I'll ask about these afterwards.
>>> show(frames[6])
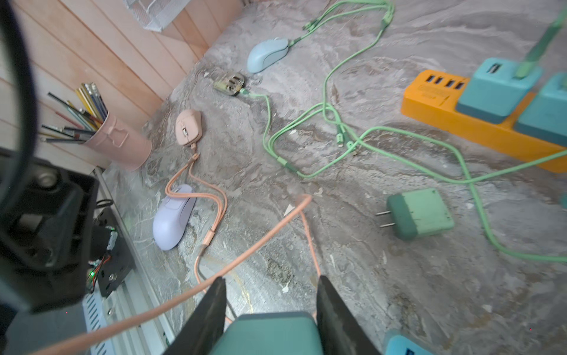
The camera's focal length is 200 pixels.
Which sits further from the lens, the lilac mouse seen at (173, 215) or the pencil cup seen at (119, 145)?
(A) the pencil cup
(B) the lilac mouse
A

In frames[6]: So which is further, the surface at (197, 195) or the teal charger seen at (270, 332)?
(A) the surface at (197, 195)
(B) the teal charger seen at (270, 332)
A

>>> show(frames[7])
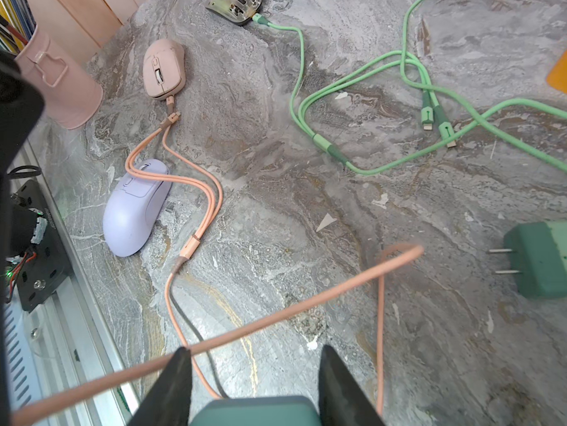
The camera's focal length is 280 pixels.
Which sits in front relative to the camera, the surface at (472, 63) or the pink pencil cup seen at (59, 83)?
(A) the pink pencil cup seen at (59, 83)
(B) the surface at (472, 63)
B

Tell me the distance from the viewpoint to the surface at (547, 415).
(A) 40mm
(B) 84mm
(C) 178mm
C

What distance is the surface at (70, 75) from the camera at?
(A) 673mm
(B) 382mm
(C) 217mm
B

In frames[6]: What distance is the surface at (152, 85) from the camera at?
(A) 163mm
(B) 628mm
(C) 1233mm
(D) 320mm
B

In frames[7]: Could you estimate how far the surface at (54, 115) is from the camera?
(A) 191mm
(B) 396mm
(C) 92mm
B

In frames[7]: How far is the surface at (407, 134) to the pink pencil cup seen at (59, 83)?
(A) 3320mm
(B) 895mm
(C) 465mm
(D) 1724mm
C

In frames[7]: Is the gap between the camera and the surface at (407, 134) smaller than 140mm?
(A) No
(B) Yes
A

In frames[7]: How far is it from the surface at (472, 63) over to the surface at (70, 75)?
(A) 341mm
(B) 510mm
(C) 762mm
B

